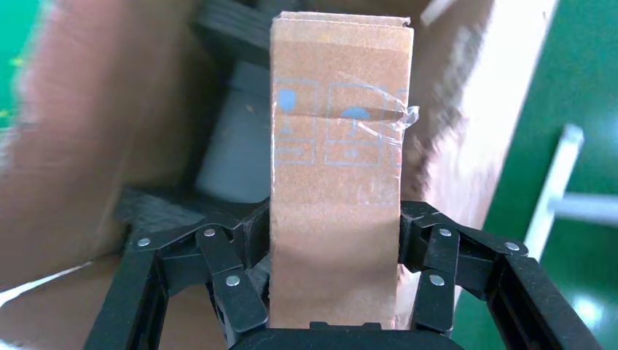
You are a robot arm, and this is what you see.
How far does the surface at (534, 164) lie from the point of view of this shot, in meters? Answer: From the lens, the surface at (534, 164) is about 0.96 meters away.
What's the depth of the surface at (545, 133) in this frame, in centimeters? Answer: The depth of the surface at (545, 133) is 95 centimeters.
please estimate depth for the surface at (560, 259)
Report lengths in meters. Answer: The distance from the camera to the surface at (560, 259) is 0.96 meters.
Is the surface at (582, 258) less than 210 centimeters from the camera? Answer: yes
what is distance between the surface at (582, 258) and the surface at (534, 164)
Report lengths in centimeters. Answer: The estimated distance from the surface at (534, 164) to the surface at (582, 258) is 33 centimeters.
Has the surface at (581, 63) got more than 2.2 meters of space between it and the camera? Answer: no
